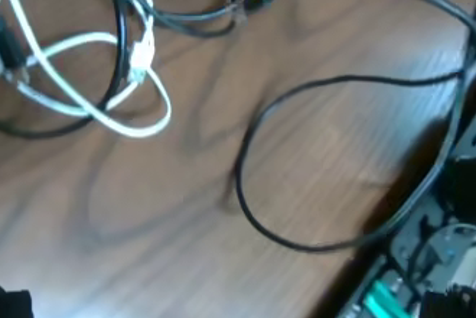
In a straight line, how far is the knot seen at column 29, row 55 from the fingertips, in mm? 243 mm
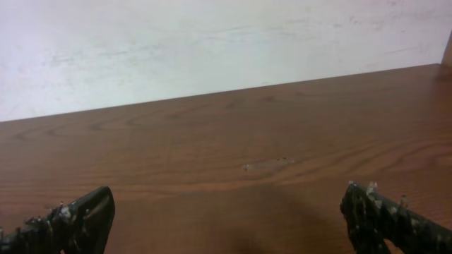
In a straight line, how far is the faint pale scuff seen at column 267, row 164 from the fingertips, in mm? 269 mm
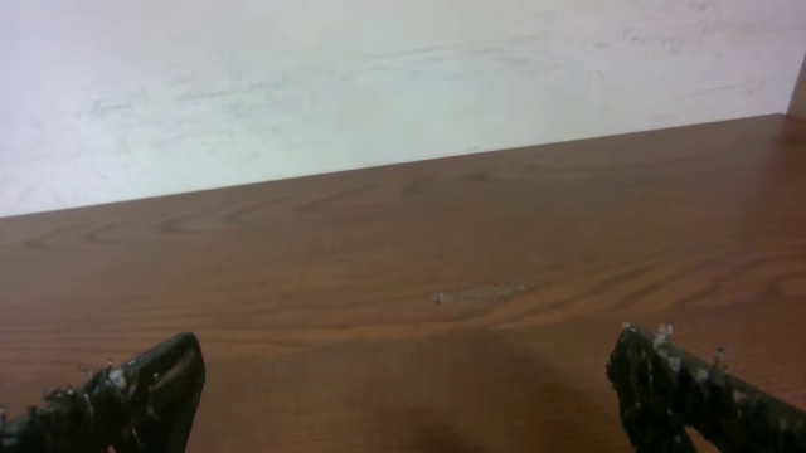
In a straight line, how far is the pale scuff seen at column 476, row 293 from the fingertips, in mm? 270 mm
